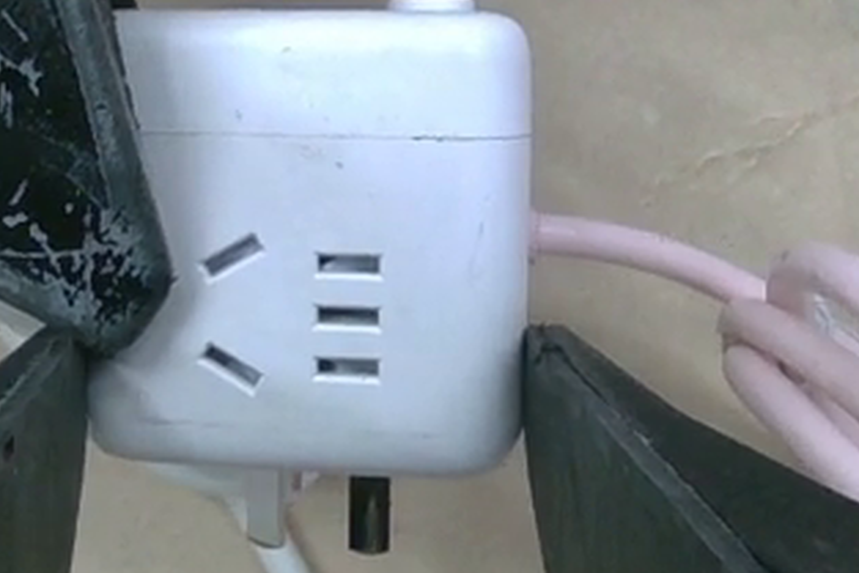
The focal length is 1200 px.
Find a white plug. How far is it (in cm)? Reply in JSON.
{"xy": [333, 124], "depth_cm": 13.8}
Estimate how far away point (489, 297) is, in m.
0.14
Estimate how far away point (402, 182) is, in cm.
13.8
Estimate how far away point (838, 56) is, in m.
0.26
